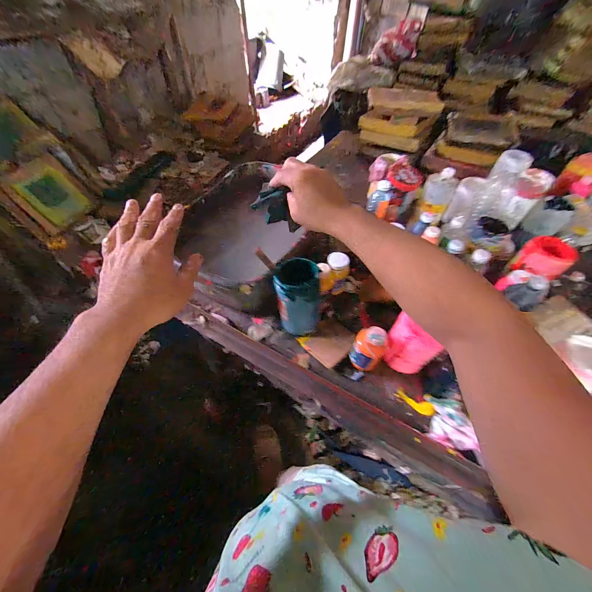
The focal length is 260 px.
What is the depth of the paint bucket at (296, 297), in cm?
57.2
